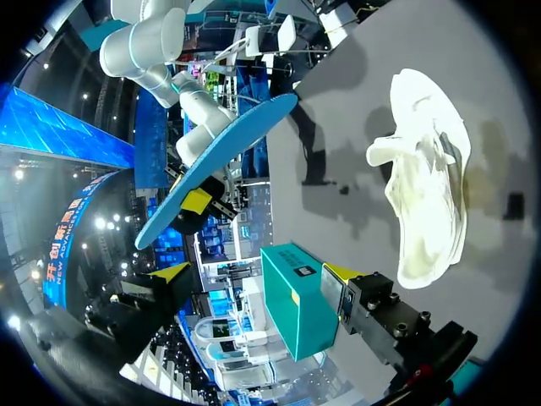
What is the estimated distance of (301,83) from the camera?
1.660ft

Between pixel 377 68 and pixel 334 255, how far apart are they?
1.564 ft

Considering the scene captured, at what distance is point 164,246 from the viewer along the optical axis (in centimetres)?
521.2

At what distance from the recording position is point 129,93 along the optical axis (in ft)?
11.416

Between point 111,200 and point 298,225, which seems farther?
point 111,200

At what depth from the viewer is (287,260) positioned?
0.577m

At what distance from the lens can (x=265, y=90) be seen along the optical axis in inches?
87.20

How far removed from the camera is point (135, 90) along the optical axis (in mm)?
3623

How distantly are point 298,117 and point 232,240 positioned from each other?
18.538 ft

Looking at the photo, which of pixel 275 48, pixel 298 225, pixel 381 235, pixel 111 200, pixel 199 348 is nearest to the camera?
pixel 381 235

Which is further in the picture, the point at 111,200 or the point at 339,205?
the point at 111,200

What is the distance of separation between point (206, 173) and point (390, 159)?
192mm

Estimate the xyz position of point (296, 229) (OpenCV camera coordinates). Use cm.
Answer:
(12.4, 10.7, 70.1)

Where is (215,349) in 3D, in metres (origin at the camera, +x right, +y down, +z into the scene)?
(-1.547, 4.557, 3.987)

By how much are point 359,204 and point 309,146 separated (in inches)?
10.36

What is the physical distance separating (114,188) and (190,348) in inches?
237.93

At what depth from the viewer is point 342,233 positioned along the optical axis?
1.379 ft

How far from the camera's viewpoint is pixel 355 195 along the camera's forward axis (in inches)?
14.40

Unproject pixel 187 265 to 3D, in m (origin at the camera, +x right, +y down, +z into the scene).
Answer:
(-0.045, 0.036, 0.092)

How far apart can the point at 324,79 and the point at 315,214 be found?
1.333 feet

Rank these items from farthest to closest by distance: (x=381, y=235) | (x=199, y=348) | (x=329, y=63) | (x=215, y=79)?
(x=199, y=348), (x=215, y=79), (x=329, y=63), (x=381, y=235)

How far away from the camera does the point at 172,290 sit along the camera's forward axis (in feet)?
0.230

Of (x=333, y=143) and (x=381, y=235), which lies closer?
(x=381, y=235)
